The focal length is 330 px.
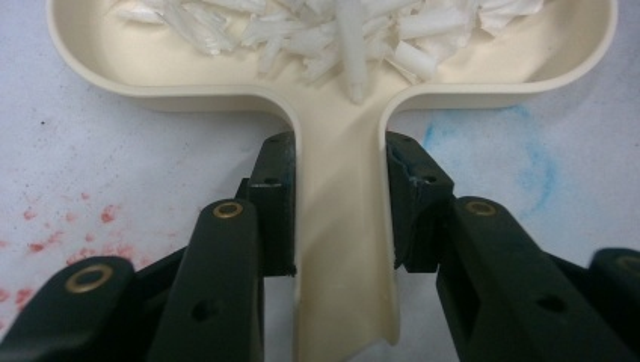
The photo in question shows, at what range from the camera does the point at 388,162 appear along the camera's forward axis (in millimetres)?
86

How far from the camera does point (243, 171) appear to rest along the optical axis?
11.3cm

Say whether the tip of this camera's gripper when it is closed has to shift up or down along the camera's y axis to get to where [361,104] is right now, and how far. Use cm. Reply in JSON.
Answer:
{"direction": "up", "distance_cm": 1.9}

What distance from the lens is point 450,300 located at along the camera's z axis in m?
0.07

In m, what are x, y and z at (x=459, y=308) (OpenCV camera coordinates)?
(0.028, 0.025, 0.065)

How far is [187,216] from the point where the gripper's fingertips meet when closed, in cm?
5.2

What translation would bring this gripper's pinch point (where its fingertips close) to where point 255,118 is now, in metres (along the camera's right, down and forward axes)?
(-0.027, -0.017, 0.005)

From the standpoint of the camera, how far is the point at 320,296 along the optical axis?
0.09 metres

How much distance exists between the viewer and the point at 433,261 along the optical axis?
77 millimetres

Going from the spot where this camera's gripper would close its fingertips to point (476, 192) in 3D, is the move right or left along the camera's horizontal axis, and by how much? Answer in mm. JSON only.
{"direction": "right", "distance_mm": 48}

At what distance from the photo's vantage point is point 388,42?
0.10 metres

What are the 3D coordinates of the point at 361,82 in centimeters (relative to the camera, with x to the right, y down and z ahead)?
(1.2, -3.0, 9.9)

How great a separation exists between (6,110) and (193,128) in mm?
69

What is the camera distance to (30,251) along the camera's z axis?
0.11 metres

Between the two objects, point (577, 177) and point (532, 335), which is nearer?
point (532, 335)

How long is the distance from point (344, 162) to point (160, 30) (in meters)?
0.08

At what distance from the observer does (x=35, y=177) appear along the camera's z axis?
0.11m

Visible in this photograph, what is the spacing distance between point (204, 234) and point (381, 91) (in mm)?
70

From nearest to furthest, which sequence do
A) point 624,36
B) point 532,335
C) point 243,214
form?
point 532,335 < point 243,214 < point 624,36

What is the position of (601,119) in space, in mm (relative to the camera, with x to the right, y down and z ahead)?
(99, -22, 115)

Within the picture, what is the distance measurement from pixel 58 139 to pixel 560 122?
178 millimetres

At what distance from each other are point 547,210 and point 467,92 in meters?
0.05

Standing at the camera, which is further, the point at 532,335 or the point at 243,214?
the point at 243,214

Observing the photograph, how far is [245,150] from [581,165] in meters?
0.12

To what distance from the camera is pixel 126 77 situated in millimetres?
106

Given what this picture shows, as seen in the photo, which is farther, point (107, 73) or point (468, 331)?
point (107, 73)

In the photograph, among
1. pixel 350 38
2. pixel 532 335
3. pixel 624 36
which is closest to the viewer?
pixel 532 335
